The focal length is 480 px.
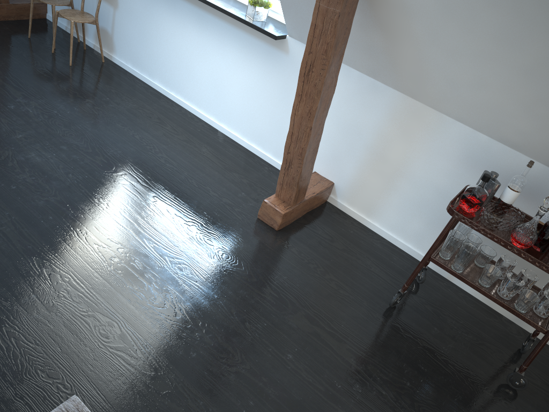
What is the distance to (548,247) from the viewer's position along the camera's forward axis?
2.27 m

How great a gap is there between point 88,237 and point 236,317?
926 millimetres

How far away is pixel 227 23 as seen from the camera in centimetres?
351

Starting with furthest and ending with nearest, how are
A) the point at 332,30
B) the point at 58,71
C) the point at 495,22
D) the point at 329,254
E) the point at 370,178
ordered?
the point at 58,71 > the point at 370,178 > the point at 329,254 > the point at 332,30 > the point at 495,22

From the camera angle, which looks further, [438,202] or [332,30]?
[438,202]

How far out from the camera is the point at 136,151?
3.37m

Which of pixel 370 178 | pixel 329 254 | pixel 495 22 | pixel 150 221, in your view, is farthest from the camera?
pixel 370 178

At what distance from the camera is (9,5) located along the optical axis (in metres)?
4.52

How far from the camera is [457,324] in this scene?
2793 millimetres

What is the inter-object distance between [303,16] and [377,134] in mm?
867

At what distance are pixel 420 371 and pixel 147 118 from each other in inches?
106

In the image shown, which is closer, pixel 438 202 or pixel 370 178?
pixel 438 202

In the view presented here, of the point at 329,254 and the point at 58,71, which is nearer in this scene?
the point at 329,254

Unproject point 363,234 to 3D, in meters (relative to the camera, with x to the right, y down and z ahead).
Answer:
(0.61, 0.20, 3.27)

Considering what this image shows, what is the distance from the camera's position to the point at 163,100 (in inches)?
161

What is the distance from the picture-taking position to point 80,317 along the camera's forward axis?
2.18 metres

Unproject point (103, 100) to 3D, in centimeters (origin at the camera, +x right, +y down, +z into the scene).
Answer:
(-138, -85, 383)

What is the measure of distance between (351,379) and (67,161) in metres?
2.19

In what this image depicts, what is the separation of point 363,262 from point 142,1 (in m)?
2.82

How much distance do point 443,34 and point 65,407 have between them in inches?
84.7

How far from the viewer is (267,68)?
3.43m

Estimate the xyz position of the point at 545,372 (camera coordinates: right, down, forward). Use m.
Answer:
(1.52, 0.93, 2.67)

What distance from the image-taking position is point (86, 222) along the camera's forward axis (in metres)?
2.68
